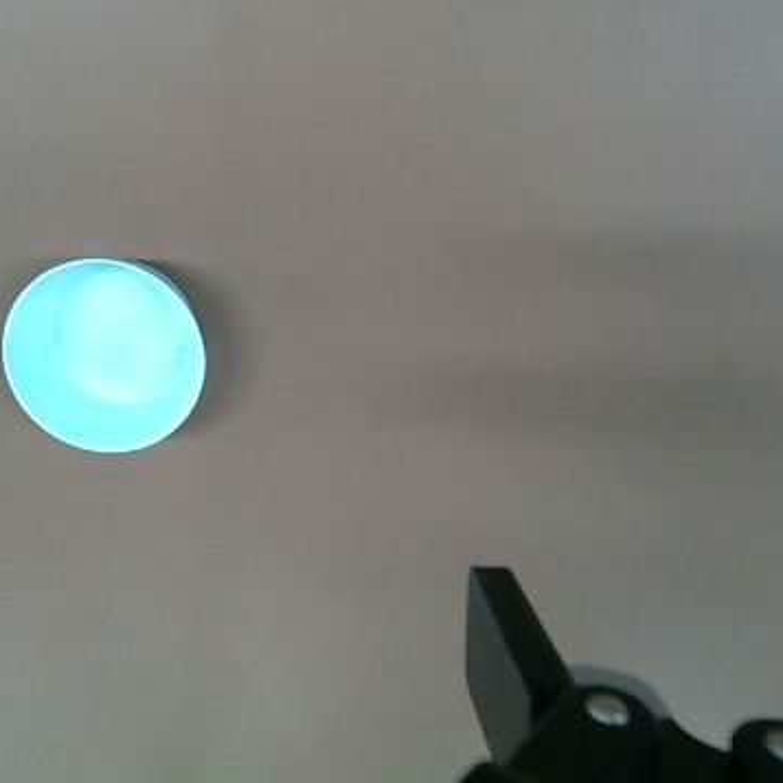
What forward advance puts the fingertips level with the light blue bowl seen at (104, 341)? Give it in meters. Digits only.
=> 0.368
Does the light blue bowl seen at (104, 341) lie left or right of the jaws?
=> left
